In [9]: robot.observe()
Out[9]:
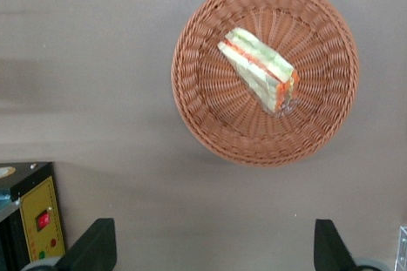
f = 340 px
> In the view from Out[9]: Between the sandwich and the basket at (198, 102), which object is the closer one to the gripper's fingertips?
The sandwich
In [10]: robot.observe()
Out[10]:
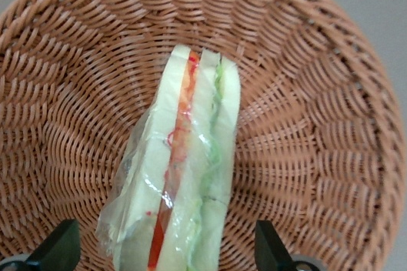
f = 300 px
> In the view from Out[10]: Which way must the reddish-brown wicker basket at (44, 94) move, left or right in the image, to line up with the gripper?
Right
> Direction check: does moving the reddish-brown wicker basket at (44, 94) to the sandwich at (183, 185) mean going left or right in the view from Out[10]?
Right
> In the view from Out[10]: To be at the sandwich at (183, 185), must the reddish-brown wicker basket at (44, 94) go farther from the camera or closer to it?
Closer
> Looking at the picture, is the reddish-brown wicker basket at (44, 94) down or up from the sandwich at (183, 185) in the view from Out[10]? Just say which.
Up
